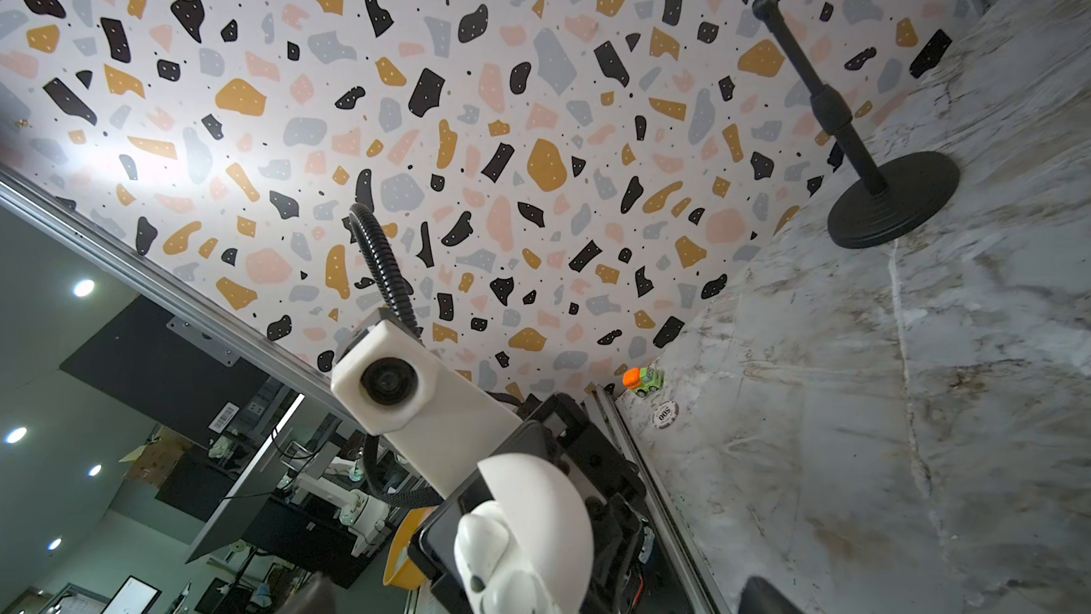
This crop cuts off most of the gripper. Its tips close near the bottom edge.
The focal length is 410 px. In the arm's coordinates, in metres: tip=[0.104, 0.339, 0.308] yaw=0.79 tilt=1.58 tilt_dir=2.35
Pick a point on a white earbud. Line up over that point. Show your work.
White earbud: at (483, 548)
Spot straight below the gripper: (532, 600)
Offset right in the picture ≈ -0.011 m
Offset up in the picture ≈ 0.016 m
Picture right, in the arm's axes = (cos(yaw), sin(yaw)) = (cos(0.79), sin(0.79)) = (0.704, 0.710)
Picture up, in the arm's axes = (-sin(yaw), cos(yaw)) = (-0.710, 0.704)
Move = offset right * picture right + offset up * picture up = -0.011 * (0.704, 0.710) + 0.016 * (-0.710, 0.704) = (-0.019, 0.003) m
New position = tip + move = (0.104, 0.339) + (-0.019, 0.003) = (0.085, 0.342) m
Distance to move = sqrt((-0.019)^2 + 0.003^2) = 0.019 m
Lined up before moving (within 0.02 m)? 0.019 < 0.02, so yes
